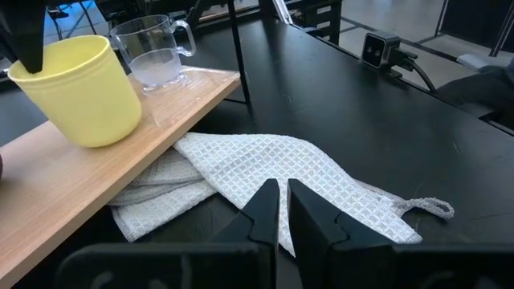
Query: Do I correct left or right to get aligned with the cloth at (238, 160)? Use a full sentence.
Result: Horizontally, the cloth at (238, 160) is offset from the gripper to the left.
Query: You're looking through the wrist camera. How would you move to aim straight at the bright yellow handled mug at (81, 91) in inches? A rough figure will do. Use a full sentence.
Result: Getting the TCP in line with the bright yellow handled mug at (81, 91) takes 7 inches to the left and 1 inch up.
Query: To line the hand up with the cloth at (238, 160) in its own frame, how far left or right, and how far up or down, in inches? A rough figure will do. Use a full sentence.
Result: Aligning the claw with the cloth at (238, 160) in the gripper frame takes 1 inch to the left and 2 inches down.
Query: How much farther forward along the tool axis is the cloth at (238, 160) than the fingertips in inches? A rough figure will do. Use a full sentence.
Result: Along where the gripper points, the separation between its tips and the cloth at (238, 160) is 6 inches.
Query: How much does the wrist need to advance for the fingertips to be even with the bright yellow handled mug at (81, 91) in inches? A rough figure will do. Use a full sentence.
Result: Only counting the approach direction, the bright yellow handled mug at (81, 91) is forward of the fingertip plane by 6 inches.
